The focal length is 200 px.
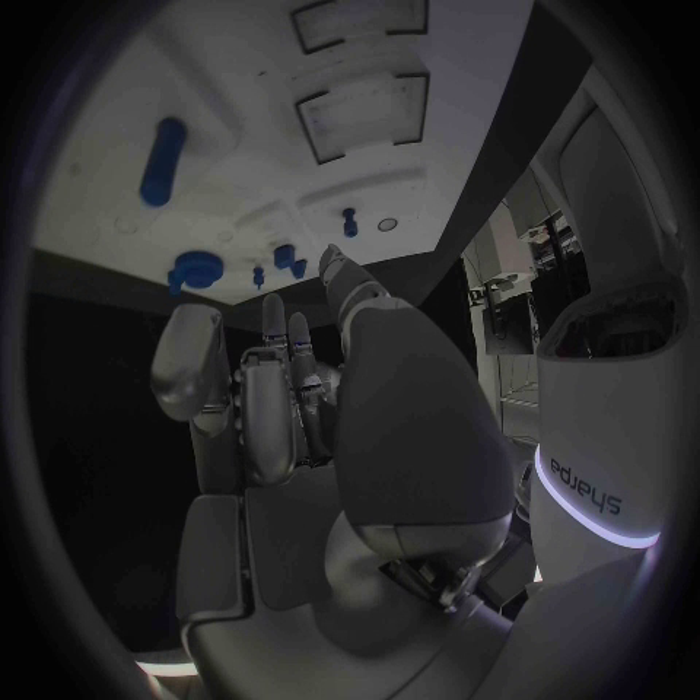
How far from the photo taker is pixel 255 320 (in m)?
0.48

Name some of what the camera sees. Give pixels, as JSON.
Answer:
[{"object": "cylinder", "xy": [164, 162]}]

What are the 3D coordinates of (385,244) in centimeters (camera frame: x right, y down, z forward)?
(5.5, -11.2, 24.6)

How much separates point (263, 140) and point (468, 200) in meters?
0.21

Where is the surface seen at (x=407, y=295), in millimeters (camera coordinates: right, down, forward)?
(173, -118, 519)

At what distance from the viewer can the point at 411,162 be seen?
12.6 centimetres

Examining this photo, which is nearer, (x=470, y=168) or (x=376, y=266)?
(x=470, y=168)

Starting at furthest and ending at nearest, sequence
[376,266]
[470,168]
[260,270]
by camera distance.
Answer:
[376,266] > [260,270] > [470,168]

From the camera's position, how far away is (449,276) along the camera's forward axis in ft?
3.81

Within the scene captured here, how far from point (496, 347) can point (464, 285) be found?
488 millimetres

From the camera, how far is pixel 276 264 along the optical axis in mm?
205

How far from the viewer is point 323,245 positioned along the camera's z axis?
22.2 cm

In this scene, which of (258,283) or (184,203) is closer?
(184,203)

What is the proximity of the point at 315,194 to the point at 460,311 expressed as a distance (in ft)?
4.20

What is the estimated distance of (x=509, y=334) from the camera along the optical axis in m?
1.14

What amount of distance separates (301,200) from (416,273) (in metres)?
0.29

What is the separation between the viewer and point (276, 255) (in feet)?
0.67

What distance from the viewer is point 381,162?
0.12m
